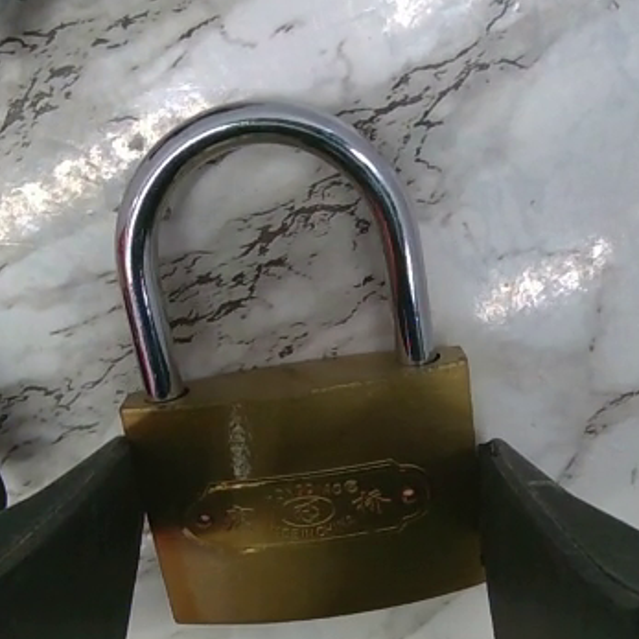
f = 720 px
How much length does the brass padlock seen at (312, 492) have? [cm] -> 9.7
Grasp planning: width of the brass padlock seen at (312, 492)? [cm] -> 5.5
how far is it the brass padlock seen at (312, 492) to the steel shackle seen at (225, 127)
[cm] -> 6.7
